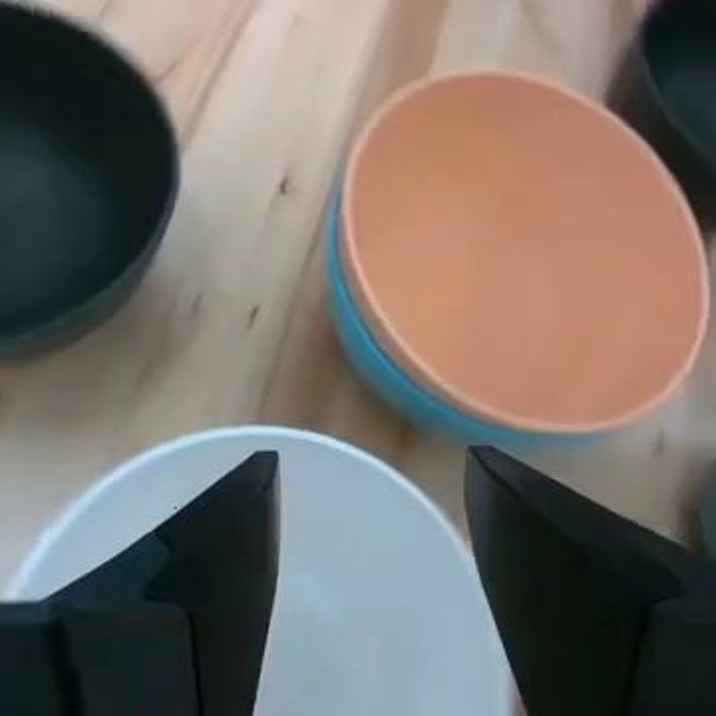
[INFO] Euclidean distance to the orange bowl at [524, 249] from fingertips (cm): 22.4
[INFO] end effector tip to the cyan-blue bowl at [355, 339] distance (cm): 12.8
